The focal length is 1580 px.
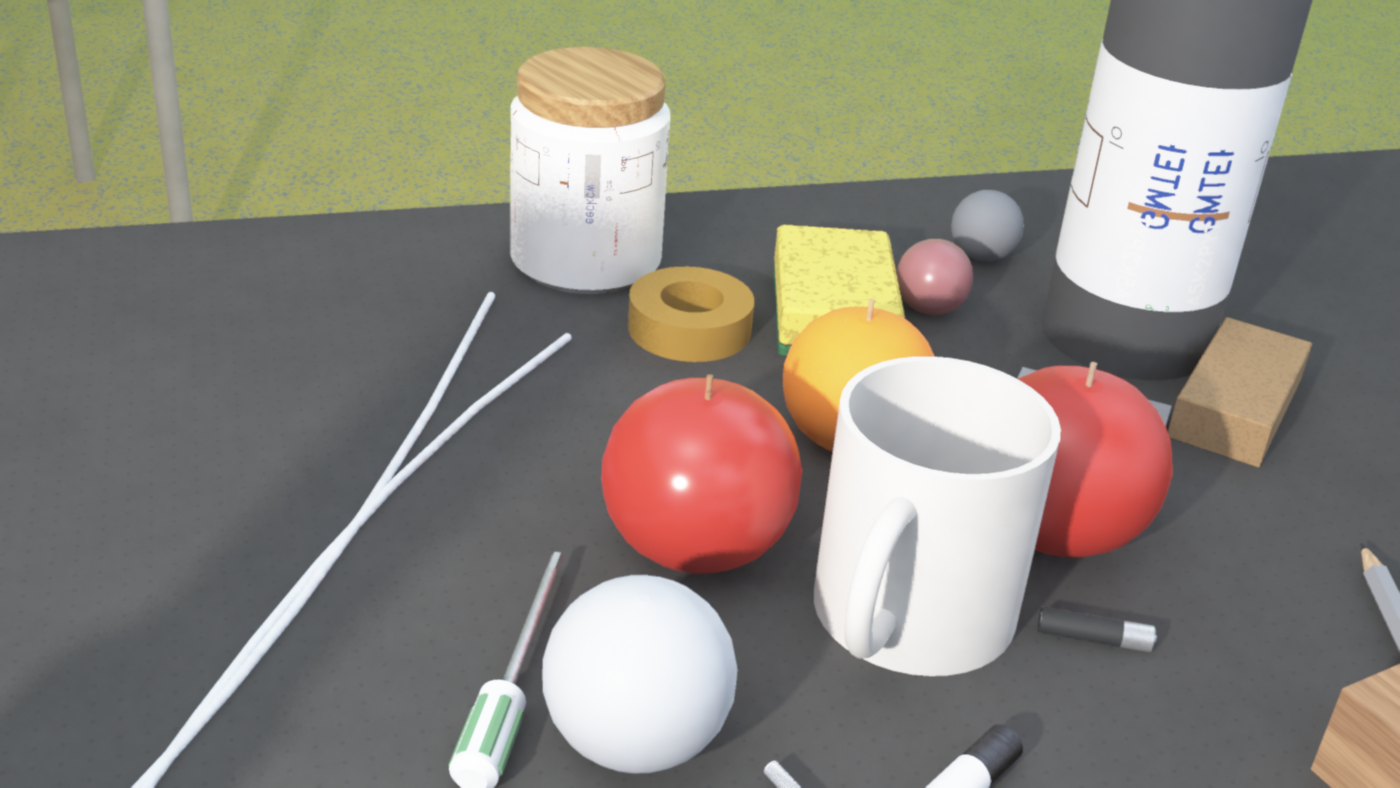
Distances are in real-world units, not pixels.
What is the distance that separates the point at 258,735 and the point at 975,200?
496mm

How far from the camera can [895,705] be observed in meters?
0.587

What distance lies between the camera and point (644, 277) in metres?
0.809

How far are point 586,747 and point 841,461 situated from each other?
14.2cm

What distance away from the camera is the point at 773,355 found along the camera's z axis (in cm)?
79.0

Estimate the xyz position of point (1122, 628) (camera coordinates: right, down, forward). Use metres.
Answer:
(0.165, 0.091, 0.617)

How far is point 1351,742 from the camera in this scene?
0.554 meters

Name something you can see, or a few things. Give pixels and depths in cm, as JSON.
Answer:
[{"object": "jar", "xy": [588, 169], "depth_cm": 78.4}]

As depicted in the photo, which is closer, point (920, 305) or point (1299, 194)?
point (920, 305)

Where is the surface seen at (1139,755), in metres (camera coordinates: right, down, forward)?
(0.159, 0.131, 0.574)

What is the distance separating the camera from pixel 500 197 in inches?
91.80

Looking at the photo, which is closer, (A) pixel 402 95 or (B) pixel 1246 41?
(B) pixel 1246 41

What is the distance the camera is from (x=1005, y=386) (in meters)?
0.611

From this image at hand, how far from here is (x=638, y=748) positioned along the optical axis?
0.517 metres

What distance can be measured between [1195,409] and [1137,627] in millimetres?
158

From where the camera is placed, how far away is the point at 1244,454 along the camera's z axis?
735mm

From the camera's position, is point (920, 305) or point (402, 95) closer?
point (920, 305)

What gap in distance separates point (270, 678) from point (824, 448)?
10.68 inches
